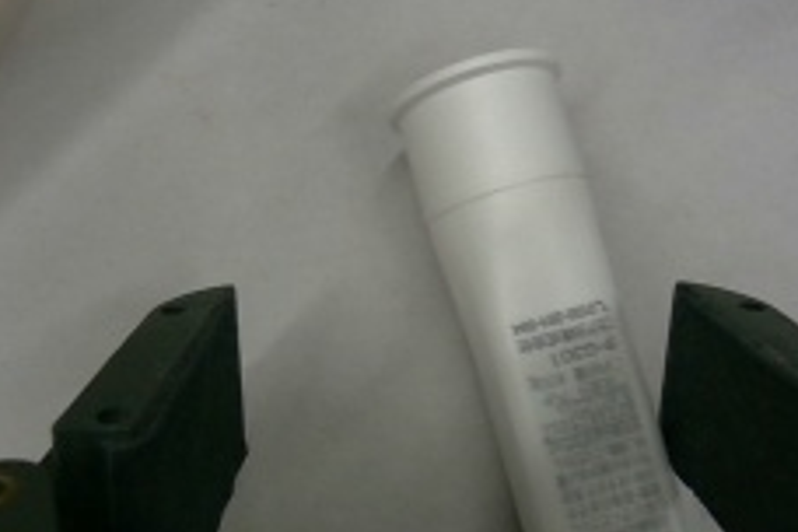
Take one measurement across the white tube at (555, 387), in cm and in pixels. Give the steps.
Actual span ≈ 2.1 cm
Edges: (487, 407), (632, 366)
Span in pixels = √((632 - 487)² + (407 - 366)²) = 151 px
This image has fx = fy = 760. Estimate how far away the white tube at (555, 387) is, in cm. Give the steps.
Distance from the camera = focal length × actual span / span in pixels = 760 × 2.1 / 151 = 10.6 cm
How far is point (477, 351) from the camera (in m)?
0.11
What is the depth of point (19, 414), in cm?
12.2
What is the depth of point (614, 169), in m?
0.13
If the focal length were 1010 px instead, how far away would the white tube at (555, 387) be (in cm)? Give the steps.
Distance from the camera = focal length × actual span / span in pixels = 1010 × 2.1 / 151 = 14.0 cm
